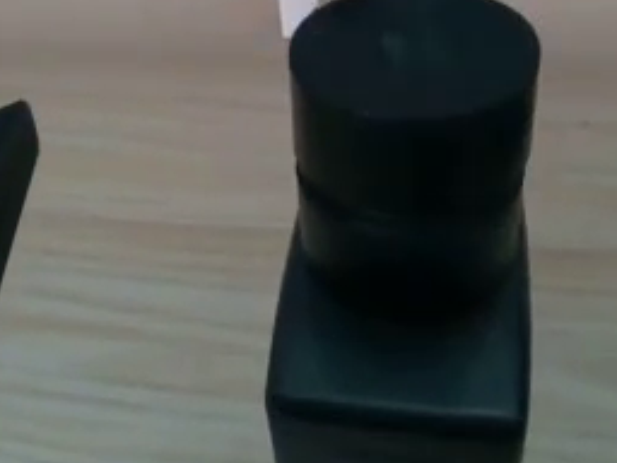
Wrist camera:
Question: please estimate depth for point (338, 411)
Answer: Roughly 9.9 centimetres

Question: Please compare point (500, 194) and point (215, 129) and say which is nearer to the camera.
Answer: Point (500, 194)

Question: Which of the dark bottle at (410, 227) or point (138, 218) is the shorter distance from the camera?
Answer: The dark bottle at (410, 227)

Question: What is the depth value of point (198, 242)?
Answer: Roughly 25.8 centimetres

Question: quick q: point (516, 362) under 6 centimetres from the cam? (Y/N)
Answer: N

